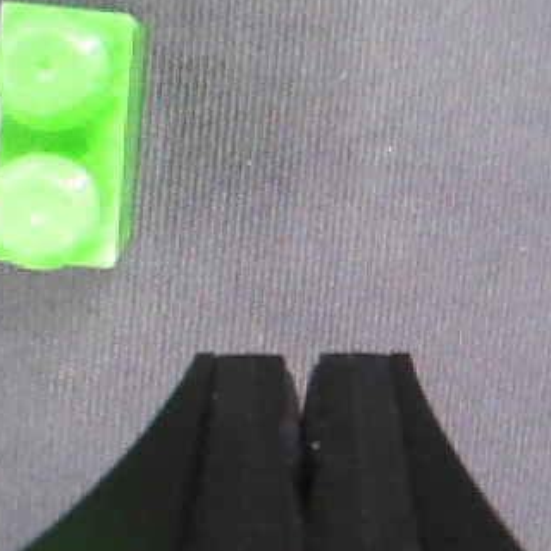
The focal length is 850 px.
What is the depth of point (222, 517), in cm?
7.7
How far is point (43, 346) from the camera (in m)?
0.243
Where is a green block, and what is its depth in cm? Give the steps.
Location: (68, 81)
Opposite edges: (54, 267), (70, 9)
Apparent span = √((70 - 54)² + (267 - 9)²) = 258 px
Actual span ≈ 6.0 cm
Distance = focal length × actual span / apparent span = 850 × 6.0 / 258 = 19.8 cm
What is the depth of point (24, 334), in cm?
24.3
